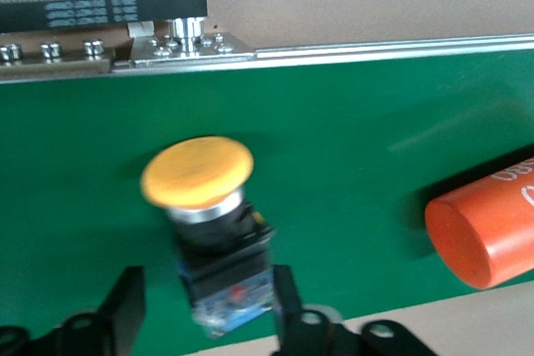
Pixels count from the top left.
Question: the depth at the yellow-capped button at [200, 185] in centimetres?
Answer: ~14.4 centimetres

